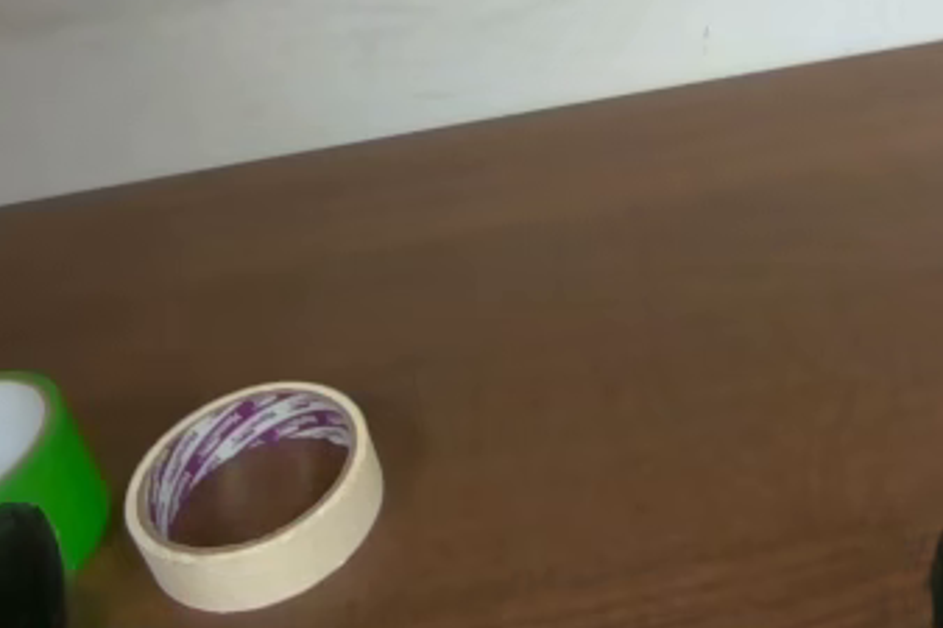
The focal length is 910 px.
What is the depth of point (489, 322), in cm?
42.3
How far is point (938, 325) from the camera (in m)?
0.37
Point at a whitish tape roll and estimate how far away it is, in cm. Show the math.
Location: (238, 576)
Edge pixels: (143, 553), (370, 439)
Size in pixels = √((370 − 143)² + (553 − 439)²) = 254 px
True size ≈ 8.4 cm
Depth = focal length × true size / size in pixels = 910 × 8.4 / 254 = 30.1 cm
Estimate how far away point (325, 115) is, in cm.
62.1
